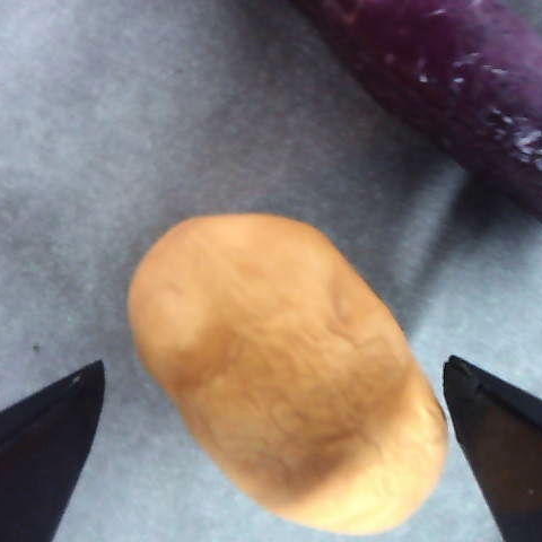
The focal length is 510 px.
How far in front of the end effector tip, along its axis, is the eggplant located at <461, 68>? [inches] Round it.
1 in

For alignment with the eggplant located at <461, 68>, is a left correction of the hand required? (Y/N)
N

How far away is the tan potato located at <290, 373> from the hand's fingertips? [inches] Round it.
1 in

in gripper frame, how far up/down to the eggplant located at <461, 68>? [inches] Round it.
up by 3 in

